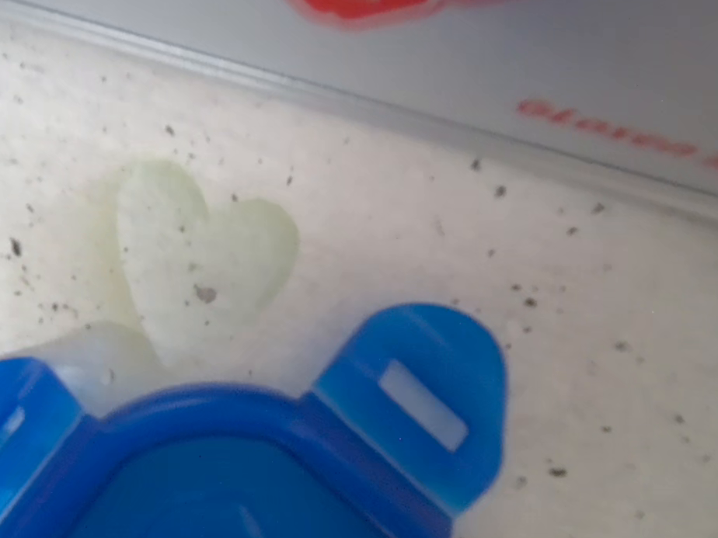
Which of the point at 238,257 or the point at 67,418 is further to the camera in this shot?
the point at 238,257

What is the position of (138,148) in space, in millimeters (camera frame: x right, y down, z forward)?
(-42, -22, 96)

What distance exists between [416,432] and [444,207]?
0.132ft

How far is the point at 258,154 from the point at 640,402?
85 mm

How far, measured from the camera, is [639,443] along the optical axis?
11.4cm

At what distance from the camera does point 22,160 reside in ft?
0.299

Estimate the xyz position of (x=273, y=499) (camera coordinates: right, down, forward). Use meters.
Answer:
(-0.014, 0.035, 0.080)

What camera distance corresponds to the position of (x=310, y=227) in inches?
4.03

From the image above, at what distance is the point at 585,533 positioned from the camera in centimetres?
11.1

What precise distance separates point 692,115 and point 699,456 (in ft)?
0.213

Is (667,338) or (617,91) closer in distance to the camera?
(617,91)

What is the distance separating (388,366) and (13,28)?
0.293ft

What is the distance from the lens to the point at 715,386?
0.388 feet

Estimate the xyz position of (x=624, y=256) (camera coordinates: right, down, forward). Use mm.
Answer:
(46, -1, 116)

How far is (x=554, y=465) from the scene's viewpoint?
0.110 metres

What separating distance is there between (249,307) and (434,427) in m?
0.038

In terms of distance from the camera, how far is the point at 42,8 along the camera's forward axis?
0.267 feet

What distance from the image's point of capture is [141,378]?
0.093 meters

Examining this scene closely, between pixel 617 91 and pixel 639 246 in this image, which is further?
pixel 639 246

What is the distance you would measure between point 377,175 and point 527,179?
2.7 cm

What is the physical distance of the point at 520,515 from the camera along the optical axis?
0.108 meters
